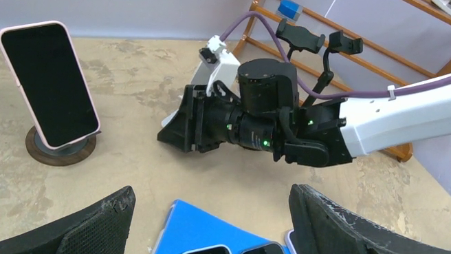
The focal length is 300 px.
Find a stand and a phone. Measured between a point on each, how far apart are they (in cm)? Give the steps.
Stand: pixel (62, 157), depth ≈ 42.0 cm
Phone: pixel (35, 44), depth ≈ 33.9 cm
Difference across the image ≈ 13.7 cm
Depth difference = 42.0 − 33.9 = 8.1 cm
Straight-line distance = √(difference across the image² + depth difference²) = √(13.7² + 8.1²) = 15.9 cm
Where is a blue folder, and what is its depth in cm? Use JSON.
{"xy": [193, 231], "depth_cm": 41.3}
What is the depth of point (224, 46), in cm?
42.0
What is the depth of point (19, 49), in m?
0.329
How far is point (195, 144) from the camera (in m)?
0.437
